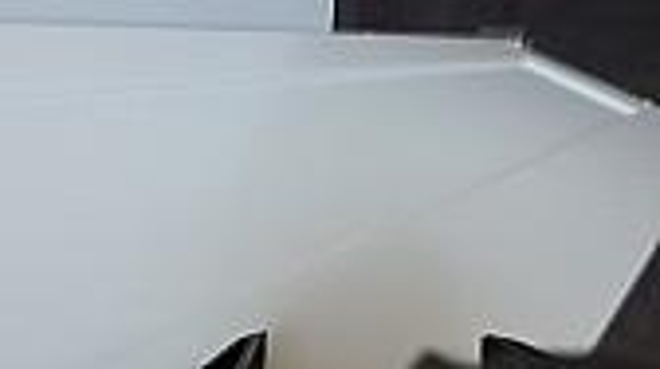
**Question:** What's the length of the vector from the spot at pixel (394, 21) to the spot at pixel (551, 45)? Use millimeters. No need to be exact. Return JSON.
**Answer:** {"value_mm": 445}

**Question:** Need the closer of the spot at pixel (394, 21) and the spot at pixel (551, 45) to the camera. Return JSON.
**Answer:** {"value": "spot at pixel (551, 45)"}

